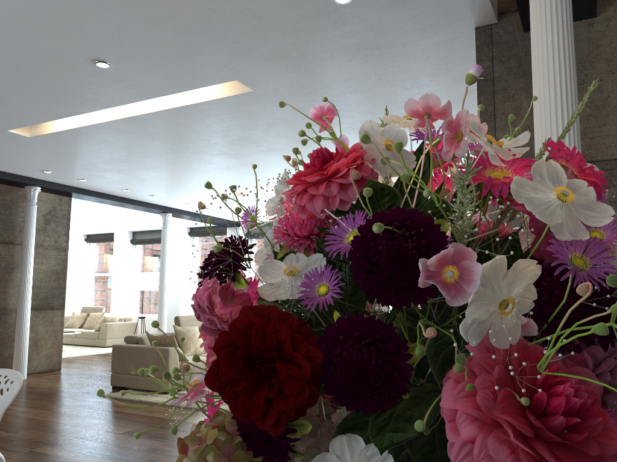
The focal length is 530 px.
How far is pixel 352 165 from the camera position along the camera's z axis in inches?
19.8

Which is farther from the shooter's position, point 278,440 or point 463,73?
point 463,73

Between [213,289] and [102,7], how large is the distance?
3.35 meters

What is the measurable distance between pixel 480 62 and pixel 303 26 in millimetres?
1162

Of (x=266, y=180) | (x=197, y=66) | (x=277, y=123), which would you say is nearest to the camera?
(x=197, y=66)

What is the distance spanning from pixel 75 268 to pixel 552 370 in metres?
16.5

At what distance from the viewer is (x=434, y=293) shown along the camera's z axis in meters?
0.39

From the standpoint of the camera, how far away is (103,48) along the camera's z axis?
12.5 feet

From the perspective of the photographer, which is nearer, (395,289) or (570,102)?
(395,289)

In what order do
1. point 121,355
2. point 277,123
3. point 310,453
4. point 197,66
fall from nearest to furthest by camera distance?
point 310,453 < point 197,66 < point 277,123 < point 121,355

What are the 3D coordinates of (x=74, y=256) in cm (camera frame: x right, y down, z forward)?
(-676, 74, 1543)

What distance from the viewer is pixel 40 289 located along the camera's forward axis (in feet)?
28.1

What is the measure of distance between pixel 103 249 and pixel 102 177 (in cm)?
807

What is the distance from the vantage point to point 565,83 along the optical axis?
2022 mm

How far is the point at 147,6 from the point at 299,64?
4.00ft

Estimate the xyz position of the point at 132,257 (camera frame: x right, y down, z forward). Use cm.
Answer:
(-488, 74, 1478)

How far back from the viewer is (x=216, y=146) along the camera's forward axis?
629 centimetres

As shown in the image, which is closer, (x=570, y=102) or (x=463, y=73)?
(x=570, y=102)

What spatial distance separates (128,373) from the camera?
6976 millimetres

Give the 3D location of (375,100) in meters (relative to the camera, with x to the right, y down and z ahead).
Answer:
(0.60, -1.17, 4.77)

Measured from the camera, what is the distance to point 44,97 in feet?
15.6

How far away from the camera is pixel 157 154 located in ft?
21.9

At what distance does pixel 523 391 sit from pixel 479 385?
0.03 metres
